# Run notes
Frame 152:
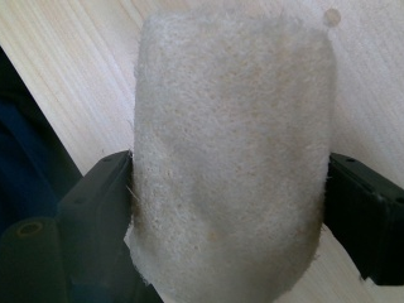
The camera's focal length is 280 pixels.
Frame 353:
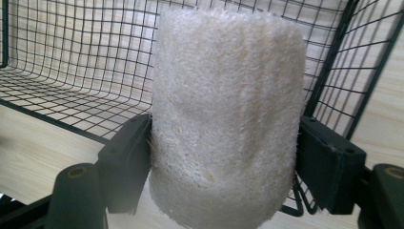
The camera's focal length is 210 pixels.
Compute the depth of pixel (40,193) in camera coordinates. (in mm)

301 millimetres

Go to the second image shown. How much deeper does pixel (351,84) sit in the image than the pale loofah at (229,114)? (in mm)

101 millimetres

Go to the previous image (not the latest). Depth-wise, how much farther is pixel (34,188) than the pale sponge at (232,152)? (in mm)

165 millimetres

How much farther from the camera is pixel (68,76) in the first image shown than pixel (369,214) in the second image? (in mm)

89 millimetres

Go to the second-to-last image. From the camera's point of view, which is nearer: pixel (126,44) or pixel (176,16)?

pixel (176,16)

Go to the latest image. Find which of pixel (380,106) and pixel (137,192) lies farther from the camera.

pixel (380,106)

